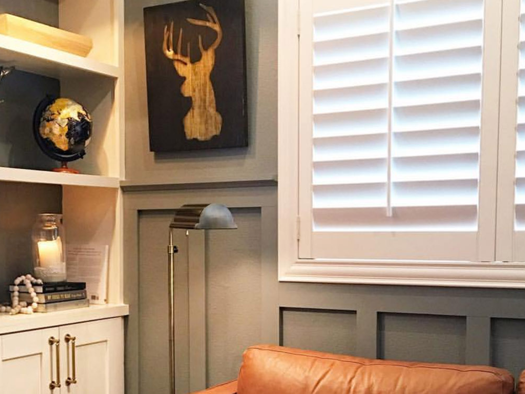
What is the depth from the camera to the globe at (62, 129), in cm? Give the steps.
Opposite edges: (62, 97), (62, 171)
Real size parallel to the image plane ≈ 30.9 cm
Apparent size = 171 - 97 = 74 px
Focal length ≈ 620 px
Distance from the camera = focal length × real size / apparent size = 620 × 30.9 / 74 = 258.9 cm
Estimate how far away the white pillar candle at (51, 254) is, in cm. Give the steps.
Opposite edges: (49, 240), (49, 268)
Real size parallel to the image plane ≈ 11.5 cm
Apparent size = 268 - 240 = 28 px
Distance from the camera = focal length × real size / apparent size = 620 × 11.5 / 28 = 254.6 cm
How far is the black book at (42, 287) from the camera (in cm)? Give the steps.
Opposite edges: (8, 289), (86, 286)
Real size parallel to the image plane ≈ 31.2 cm
Apparent size = √((86 - 8)² + (289 - 286)²) = 78 px
Distance from the camera = focal length × real size / apparent size = 620 × 31.2 / 78 = 248.0 cm
